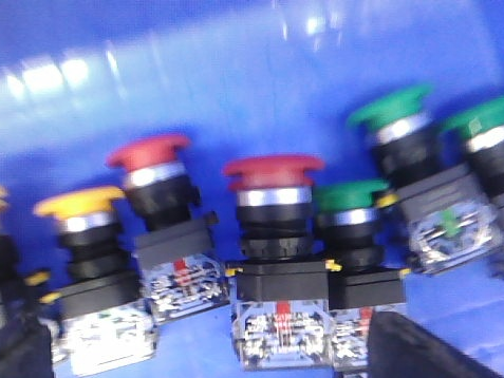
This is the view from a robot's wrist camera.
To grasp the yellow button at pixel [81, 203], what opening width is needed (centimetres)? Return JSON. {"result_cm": 1.1}
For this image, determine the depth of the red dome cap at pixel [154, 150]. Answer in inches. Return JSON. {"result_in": 8.5}
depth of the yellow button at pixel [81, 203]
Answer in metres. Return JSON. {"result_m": 0.212}
